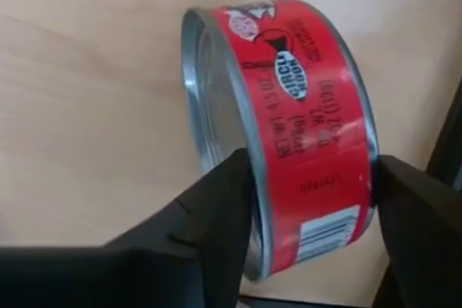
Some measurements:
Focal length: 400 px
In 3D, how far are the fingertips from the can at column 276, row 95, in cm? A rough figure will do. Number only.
3
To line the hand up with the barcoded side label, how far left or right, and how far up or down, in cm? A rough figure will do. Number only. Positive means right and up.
0, -1
